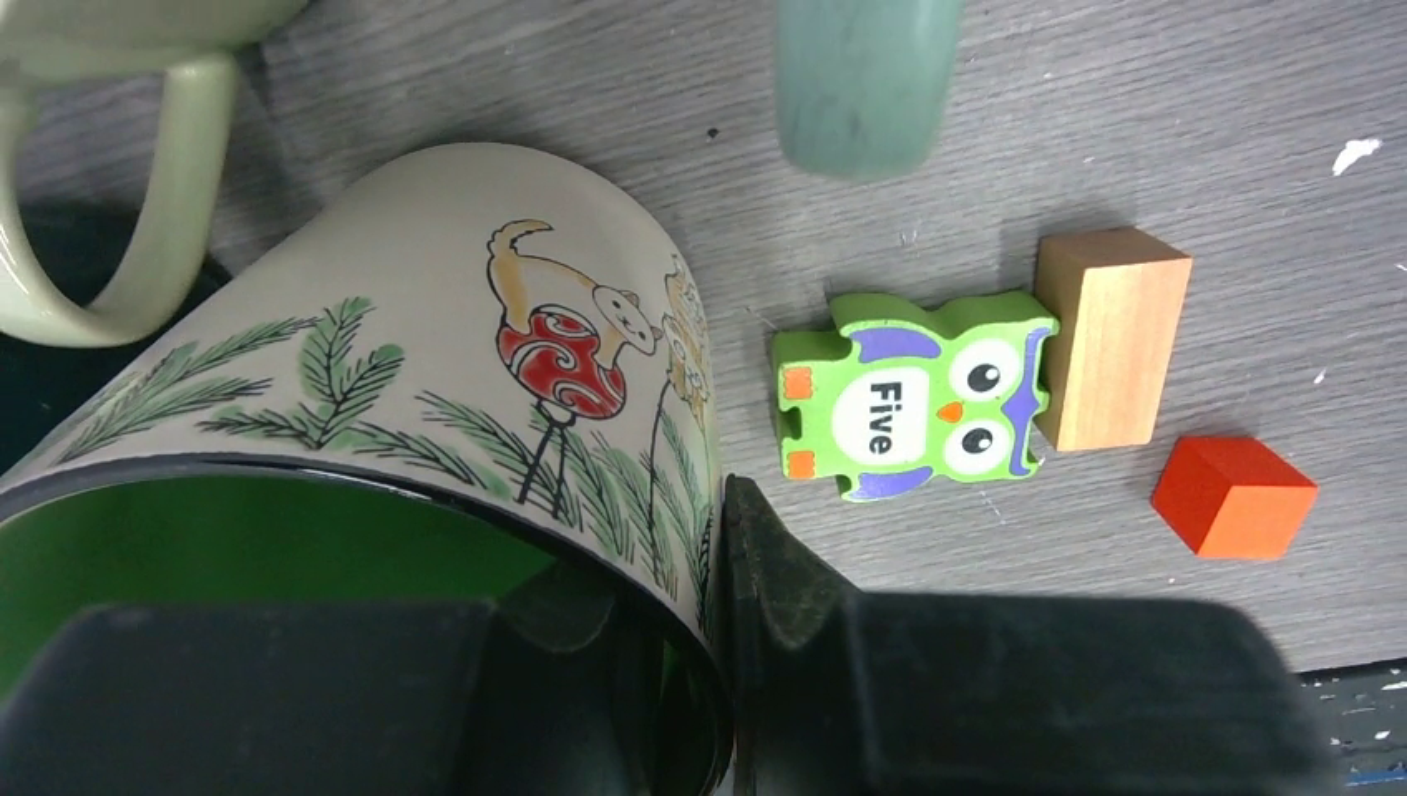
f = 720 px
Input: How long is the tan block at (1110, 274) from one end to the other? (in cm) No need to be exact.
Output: 5 cm
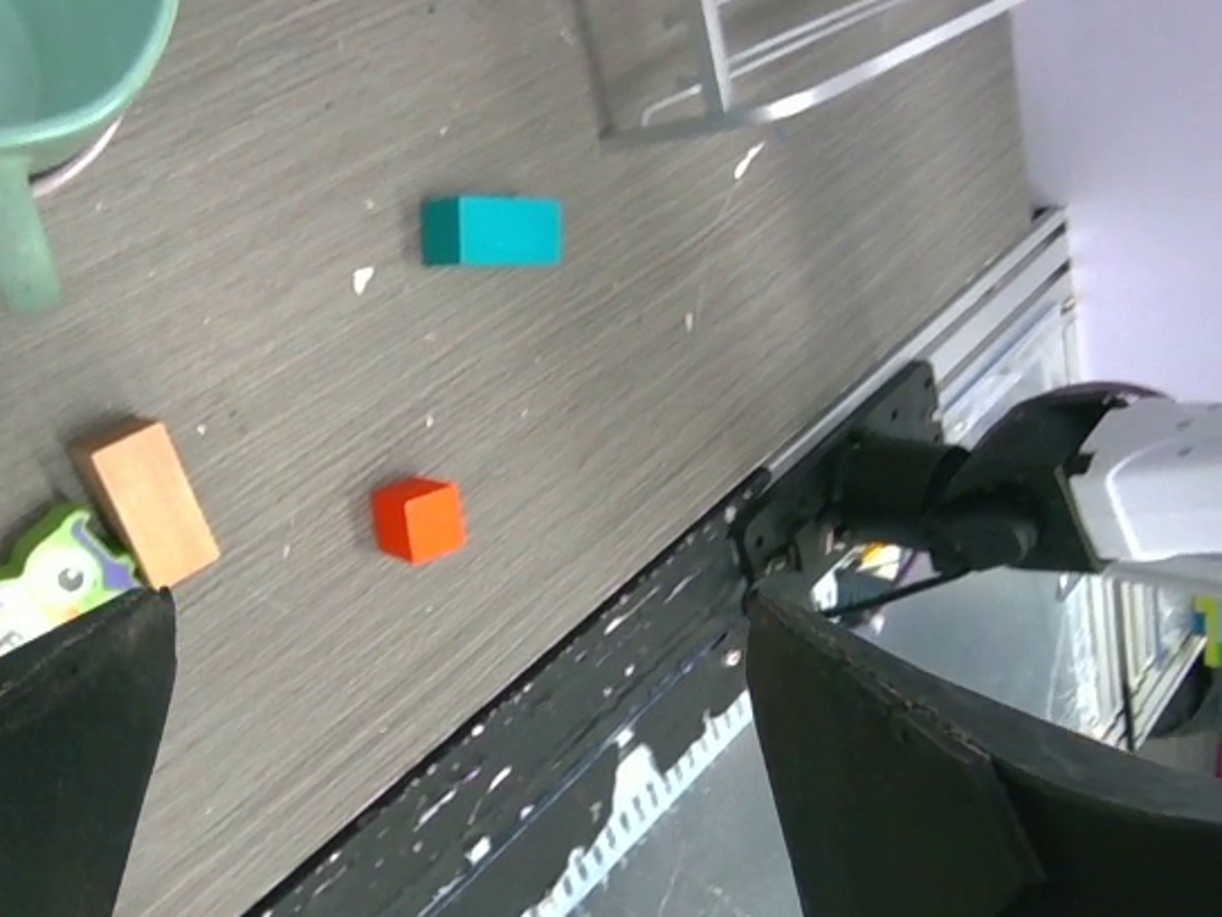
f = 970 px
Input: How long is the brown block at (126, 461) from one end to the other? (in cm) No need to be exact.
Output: 5 cm
